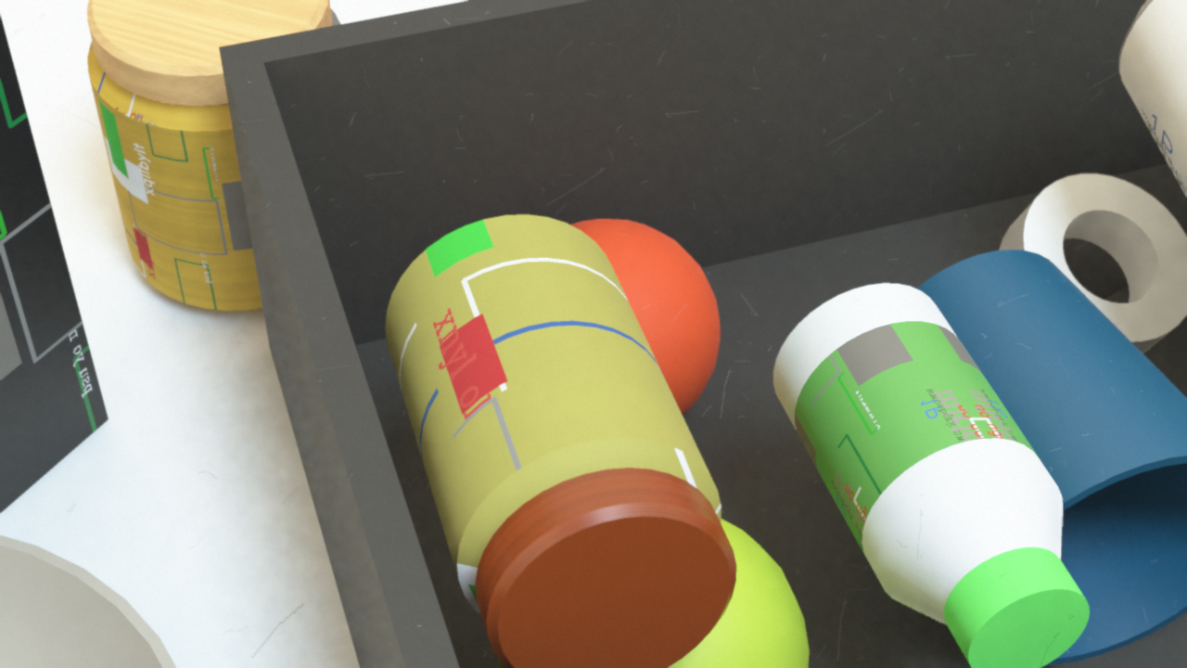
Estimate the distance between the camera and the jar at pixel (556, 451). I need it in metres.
0.409 metres

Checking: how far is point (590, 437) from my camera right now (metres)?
0.411 metres

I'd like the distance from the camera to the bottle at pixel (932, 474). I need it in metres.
0.448 metres

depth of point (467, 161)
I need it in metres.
0.577 metres

